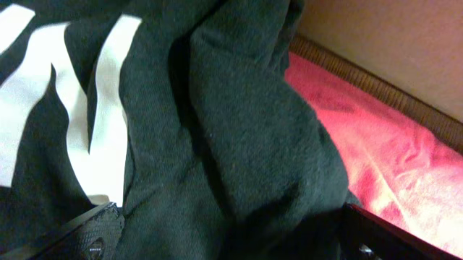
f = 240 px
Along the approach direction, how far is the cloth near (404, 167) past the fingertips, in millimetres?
58 millimetres
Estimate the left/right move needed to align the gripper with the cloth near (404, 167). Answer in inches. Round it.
right: 5 inches
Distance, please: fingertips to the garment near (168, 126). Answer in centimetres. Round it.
4 centimetres
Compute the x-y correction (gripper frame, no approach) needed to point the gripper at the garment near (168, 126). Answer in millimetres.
left: 25 millimetres / up: 33 millimetres
